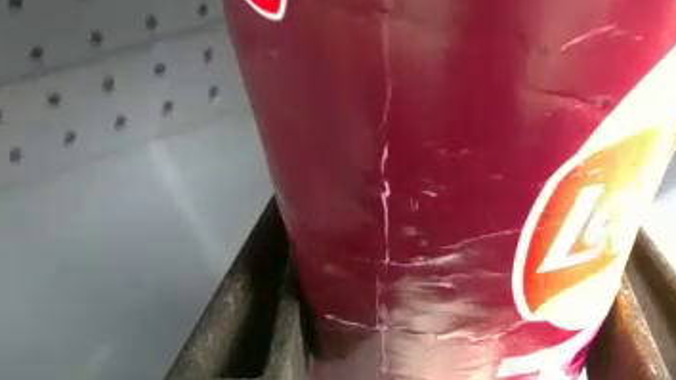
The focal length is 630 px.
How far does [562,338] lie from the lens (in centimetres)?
8.6

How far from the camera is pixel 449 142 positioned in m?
0.063

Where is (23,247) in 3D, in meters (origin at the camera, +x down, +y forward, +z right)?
(0.026, 0.295, -0.138)

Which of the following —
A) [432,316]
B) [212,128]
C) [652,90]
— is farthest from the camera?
[212,128]

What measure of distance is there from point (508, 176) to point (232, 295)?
47 millimetres

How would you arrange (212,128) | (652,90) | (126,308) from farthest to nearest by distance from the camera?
(212,128)
(126,308)
(652,90)

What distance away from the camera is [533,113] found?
0.059 metres

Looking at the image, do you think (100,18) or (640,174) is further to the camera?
(100,18)

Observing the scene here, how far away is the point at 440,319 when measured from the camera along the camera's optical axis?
81 mm

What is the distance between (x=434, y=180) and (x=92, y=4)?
0.252 meters

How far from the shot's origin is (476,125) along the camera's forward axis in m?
0.061

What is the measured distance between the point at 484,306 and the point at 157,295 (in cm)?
23.2

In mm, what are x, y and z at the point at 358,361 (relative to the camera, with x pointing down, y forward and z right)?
(25, 93, 3)

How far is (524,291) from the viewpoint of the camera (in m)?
0.076

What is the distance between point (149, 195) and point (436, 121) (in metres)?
0.277

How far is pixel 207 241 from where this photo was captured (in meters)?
0.306

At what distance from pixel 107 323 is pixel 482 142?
0.815ft

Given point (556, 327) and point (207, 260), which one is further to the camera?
point (207, 260)

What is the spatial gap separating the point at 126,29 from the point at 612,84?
274 millimetres

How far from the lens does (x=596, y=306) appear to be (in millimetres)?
85

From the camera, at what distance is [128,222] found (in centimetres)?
30.9

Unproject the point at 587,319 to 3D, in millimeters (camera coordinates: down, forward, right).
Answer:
(18, 86, 34)

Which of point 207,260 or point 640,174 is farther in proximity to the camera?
point 207,260
